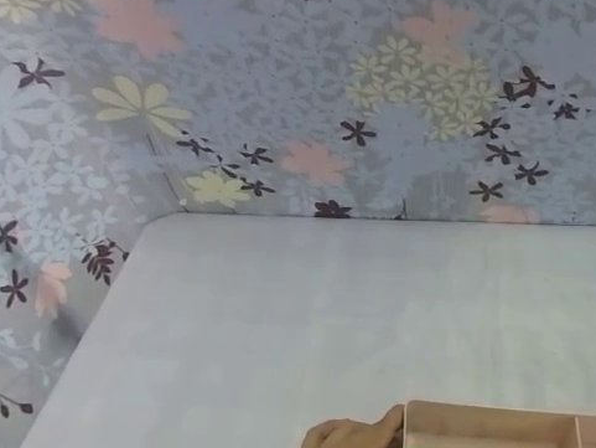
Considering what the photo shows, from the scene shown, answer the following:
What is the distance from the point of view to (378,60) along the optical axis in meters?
0.558

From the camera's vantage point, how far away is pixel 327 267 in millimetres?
738

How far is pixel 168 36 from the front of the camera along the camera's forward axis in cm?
58.7

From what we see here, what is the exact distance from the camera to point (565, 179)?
0.648 meters

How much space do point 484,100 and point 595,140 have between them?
0.137 meters

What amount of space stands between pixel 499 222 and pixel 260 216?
0.318m

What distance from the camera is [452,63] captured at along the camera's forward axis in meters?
0.548

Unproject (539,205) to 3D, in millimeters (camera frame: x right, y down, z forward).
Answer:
(298, -25, 700)

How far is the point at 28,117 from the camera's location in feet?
2.129

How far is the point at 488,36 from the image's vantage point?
1.683 feet

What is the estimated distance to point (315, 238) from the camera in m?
0.780

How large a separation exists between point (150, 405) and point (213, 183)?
0.985 ft

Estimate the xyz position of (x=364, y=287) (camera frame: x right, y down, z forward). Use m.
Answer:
(0.080, 0.083, 0.702)

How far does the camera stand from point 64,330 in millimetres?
766

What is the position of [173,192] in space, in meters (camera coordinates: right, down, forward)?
(-0.154, -0.046, 0.809)
